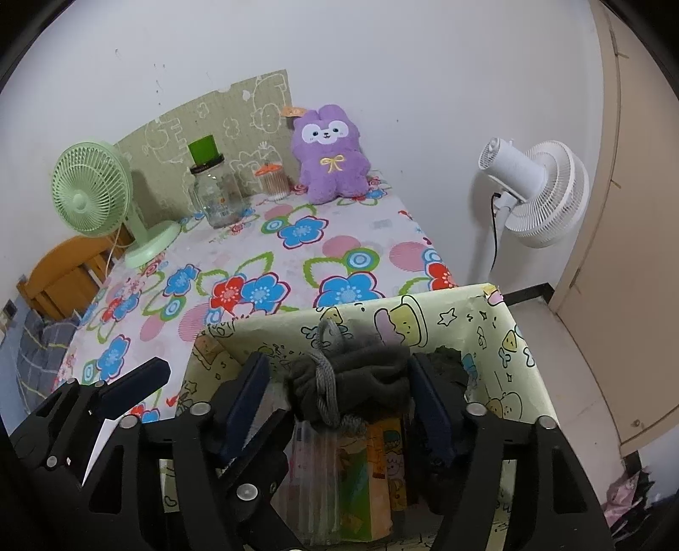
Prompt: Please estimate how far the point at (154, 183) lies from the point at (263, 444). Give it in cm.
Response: 70.2

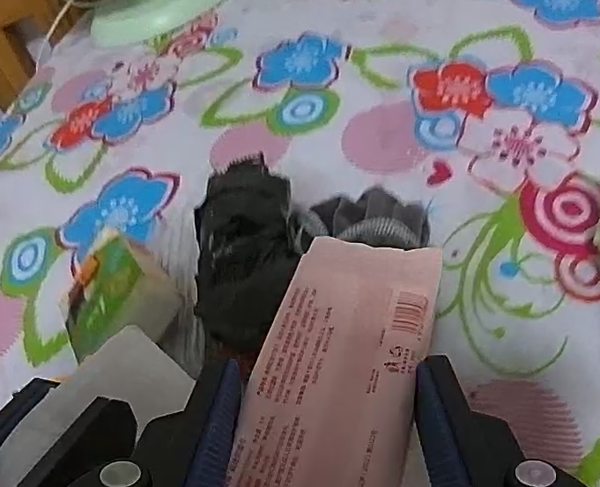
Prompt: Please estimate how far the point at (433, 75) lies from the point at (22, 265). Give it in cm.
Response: 29.7

